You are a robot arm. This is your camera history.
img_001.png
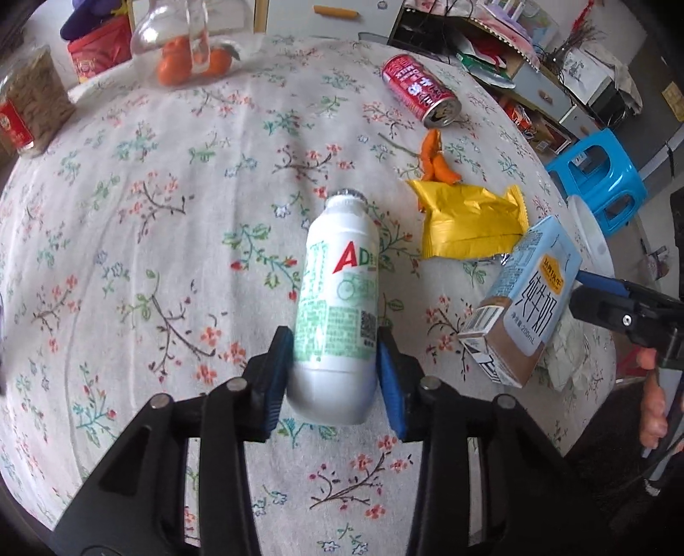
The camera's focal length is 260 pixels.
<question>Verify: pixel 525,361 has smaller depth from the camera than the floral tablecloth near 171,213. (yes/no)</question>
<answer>yes</answer>
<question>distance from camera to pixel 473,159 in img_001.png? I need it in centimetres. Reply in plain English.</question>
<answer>About 22.5 centimeters from the camera.</answer>
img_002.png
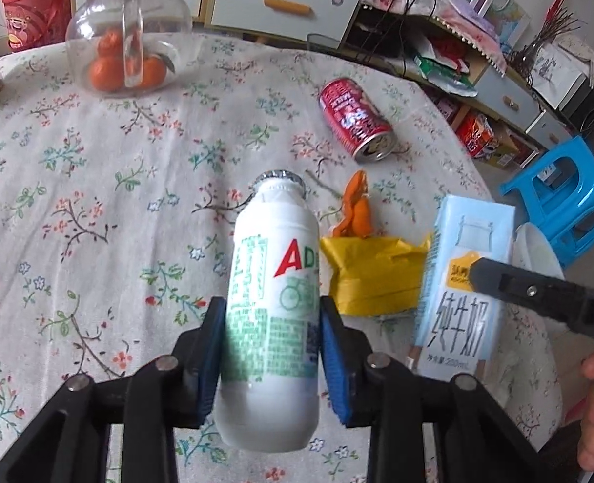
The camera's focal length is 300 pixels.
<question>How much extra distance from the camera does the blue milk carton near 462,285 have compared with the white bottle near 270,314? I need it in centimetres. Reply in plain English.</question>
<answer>4.8 centimeters more distance.</answer>
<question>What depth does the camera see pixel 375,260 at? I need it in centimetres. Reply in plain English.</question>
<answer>Somewhere near 20.7 centimeters.</answer>
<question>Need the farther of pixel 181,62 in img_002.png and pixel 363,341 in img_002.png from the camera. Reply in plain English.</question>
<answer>Pixel 181,62 in img_002.png, by depth.</answer>
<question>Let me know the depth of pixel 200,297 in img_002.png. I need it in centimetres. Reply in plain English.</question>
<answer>17.2 centimeters.</answer>
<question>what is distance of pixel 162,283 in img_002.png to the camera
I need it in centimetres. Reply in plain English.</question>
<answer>16.7 centimeters.</answer>
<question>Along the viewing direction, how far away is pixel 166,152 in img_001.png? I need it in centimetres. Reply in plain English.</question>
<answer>Roughly 15.3 centimeters.</answer>
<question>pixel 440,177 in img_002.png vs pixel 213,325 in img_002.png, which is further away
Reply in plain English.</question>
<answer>Pixel 440,177 in img_002.png is farther.</answer>
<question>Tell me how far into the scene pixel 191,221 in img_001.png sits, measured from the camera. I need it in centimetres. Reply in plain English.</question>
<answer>Somewhere near 13.9 centimeters.</answer>
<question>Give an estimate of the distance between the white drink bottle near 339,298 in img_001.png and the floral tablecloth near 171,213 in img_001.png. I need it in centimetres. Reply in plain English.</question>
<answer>It's about 11.8 centimeters.</answer>
